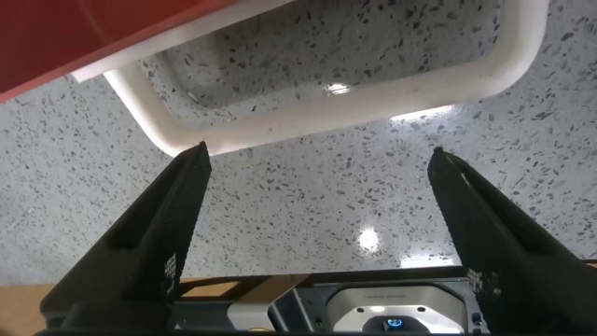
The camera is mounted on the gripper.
Seen from the camera, the spot at pixel (29, 113) lies at a depth of 19 cm.
The depth of the spot at pixel (392, 217) is 19 cm.
Measured from the camera, the handle at (308, 117) is 12 cm away.
Of the spot at pixel (153, 208) and the spot at pixel (194, 293), the more remote from the camera is the spot at pixel (194, 293).
The distance between the lens and the spot at pixel (189, 81) is 16 cm.
In the real scene, the spot at pixel (29, 113) and the handle at (308, 117) are separated by 19 cm, point to point.
Taking depth into account, the spot at pixel (189, 81) and the spot at pixel (392, 217) are 14 cm apart.
The segment joining the spot at pixel (153, 208) and the spot at pixel (580, 106) has a length of 18 cm.
